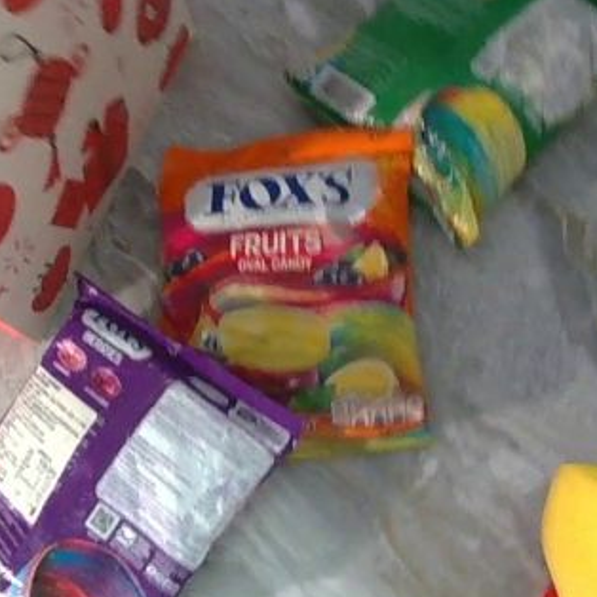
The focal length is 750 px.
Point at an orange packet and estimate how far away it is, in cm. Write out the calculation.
Pixel: (299, 272)
Endpoints: (161, 299), (413, 286)
Apparent size = sqrt((413 - 161)^2 + (299 - 286)^2) = 252 px
True size ≈ 12.3 cm
Depth = focal length * true size / apparent size = 750 * 12.3 / 252 = 36.6 cm
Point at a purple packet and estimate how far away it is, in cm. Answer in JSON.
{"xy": [99, 491], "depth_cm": 32.9}
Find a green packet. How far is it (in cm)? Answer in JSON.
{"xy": [480, 54], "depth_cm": 36.7}
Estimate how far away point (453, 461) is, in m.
0.341
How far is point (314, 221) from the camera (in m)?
0.360
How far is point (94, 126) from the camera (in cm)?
35.8
